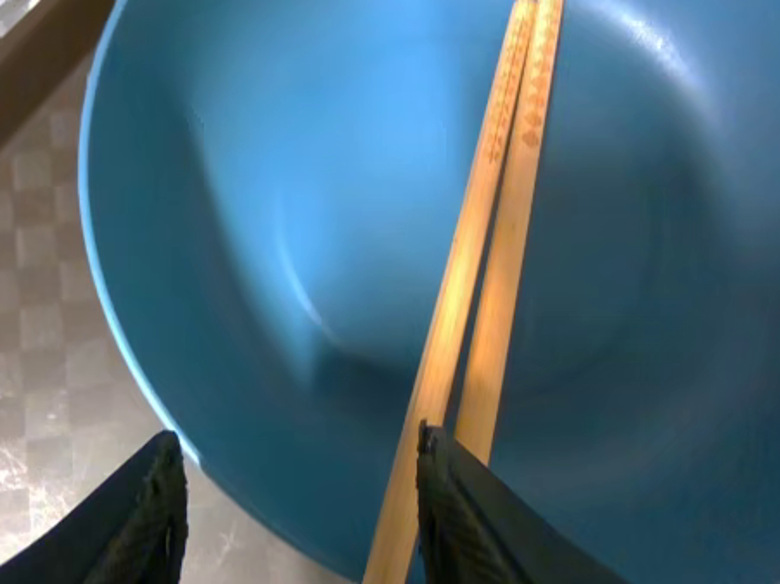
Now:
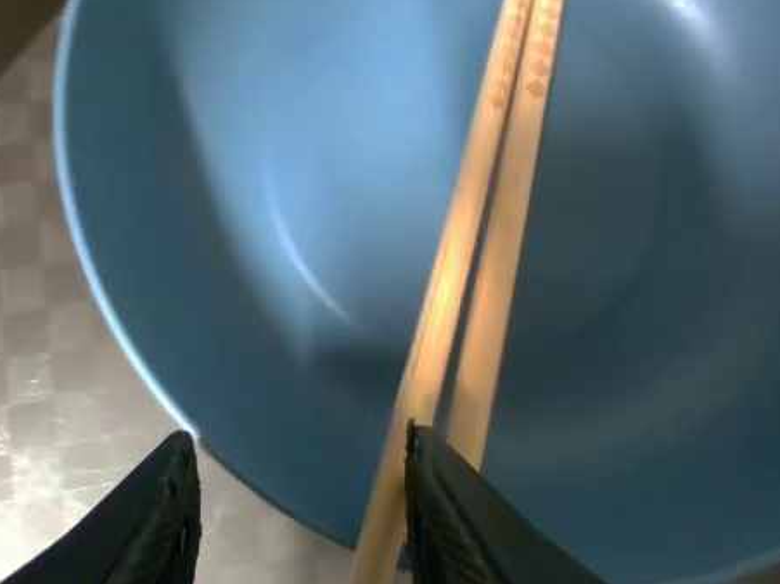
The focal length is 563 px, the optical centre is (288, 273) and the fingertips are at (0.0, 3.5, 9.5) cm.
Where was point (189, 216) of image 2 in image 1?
[200, 257]
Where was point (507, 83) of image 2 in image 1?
[502, 137]
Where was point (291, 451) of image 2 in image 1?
[297, 486]
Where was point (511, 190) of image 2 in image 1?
[508, 235]
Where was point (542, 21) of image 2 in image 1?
[535, 75]
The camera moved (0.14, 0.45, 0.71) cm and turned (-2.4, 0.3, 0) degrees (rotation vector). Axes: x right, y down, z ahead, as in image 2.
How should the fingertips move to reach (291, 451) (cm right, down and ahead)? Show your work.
In image 1: (297, 486)
Lens distortion: small
Without the rotation = (297, 486) rotated by (2.4, -0.3, 0) degrees = (294, 459)
Parallax in y = 459 − 451 = 8 px, too small to triangulate
Estimated depth ≈ 11.7 cm
Right of the camera = (x − centre x) × depth ÷ focal length = (291 − 288) × 11.7 ÷ 563 = 0.1 cm
Down from the camera = (y − centre y) × depth ÷ focal length = (451 − 273) × 11.7 ÷ 563 = 3.7 cm
From the fingertips = (right, down, depth) − fingertips = (0.1, 3.7, 11.7) − (0.0, 3.5, 9.5) = (0.1, 0.2, 2.2) cm
If I closed now, would that point be between the fingertips? no
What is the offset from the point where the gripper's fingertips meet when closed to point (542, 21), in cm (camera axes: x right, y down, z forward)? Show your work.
In image 1: (535, 75)
Lens distortion: small
Without the rotation = (535, 75) rotated by (2.4, -0.3, 0) degrees = (535, 49)
Parallax in y = 49 − 21 = 28 px
Pixels from centre = 49 − 273 = -224 px
Depth = (focal length × move down − pixels from centre × move ahead) ÷ parallax = (563 × 0.45 − (-224) × 0.71) ÷ 28 = (253.35 − (-159.04)) ÷ 28 = 412.39 ÷ 28 = 14.7 cm
Right of the camera = (x − centre x) × depth ÷ focal length = (542 − 288) × 14.7 ÷ 563 = 6.6 cm
Down from the camera = (y − centre y) × depth ÷ focal length = (21 − 273) × 14.7 ÷ 563 = -6.6 cm
From the fingertips = (right, down, depth) − fingertips = (6.6, -6.6, 14.7) − (0.0, 3.5, 9.5) = (6.6, -10.1, 5.2) cm
If I closed now, would that point be between the fingertips? no
